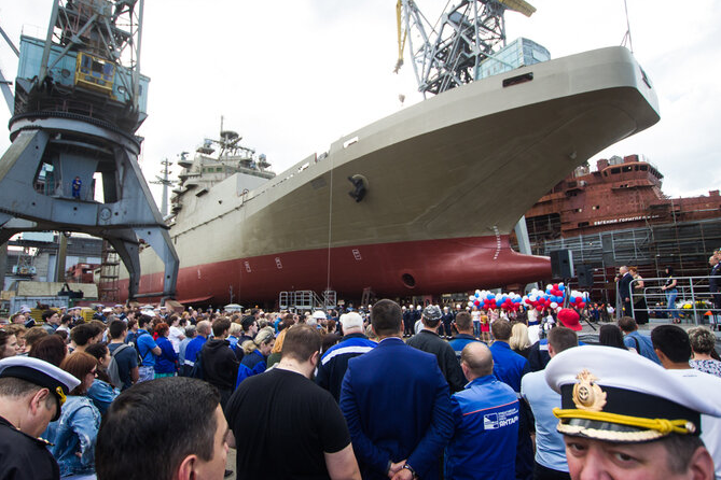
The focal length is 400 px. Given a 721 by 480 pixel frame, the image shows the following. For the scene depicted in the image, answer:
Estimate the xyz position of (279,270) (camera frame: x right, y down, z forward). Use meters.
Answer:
(-3.55, 1.35, 16.96)

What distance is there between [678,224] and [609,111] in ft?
64.1

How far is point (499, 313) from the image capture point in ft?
44.8

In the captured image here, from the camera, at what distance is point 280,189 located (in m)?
15.9

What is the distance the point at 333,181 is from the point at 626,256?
879 inches

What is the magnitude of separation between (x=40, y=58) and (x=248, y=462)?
67.7 ft

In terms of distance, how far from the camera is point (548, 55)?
21.9 m

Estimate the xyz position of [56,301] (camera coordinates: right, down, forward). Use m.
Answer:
(-15.87, 3.24, 19.55)

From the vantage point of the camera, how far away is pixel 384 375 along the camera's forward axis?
8.24ft

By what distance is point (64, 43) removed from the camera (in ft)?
53.1

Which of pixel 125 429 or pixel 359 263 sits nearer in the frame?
pixel 125 429

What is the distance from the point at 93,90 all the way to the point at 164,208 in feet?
65.4

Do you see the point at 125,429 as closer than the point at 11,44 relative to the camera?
Yes

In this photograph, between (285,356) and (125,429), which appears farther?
(285,356)

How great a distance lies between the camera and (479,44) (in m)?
22.7

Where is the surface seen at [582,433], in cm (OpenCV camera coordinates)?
(66, 58, 122)

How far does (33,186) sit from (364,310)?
542 inches

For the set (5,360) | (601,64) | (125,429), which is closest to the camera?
(125,429)

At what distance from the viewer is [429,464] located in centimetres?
240

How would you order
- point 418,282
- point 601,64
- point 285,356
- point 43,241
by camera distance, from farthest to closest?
point 43,241 > point 418,282 > point 601,64 > point 285,356

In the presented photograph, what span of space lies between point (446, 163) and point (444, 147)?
51 cm

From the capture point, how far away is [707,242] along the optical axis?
24.9 m

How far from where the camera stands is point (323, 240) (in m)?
15.4
